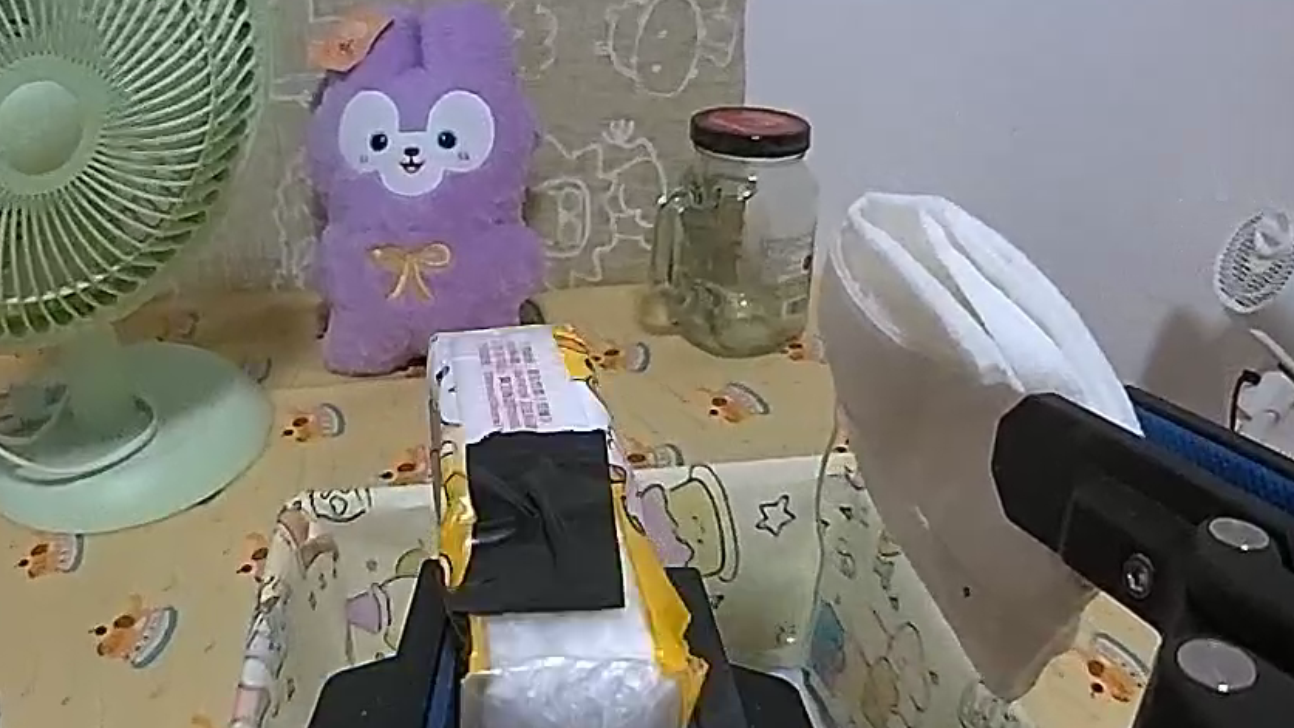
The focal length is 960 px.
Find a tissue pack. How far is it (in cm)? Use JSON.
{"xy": [541, 501], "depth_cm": 10.9}
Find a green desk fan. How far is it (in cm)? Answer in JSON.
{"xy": [23, 176], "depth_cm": 31.2}
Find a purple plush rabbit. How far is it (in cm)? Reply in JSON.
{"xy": [421, 192], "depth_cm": 53.2}
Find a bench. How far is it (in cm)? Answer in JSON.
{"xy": [0, 656], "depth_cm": 34.8}
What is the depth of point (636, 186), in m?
0.65
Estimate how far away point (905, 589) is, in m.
0.27
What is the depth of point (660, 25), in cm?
60.4
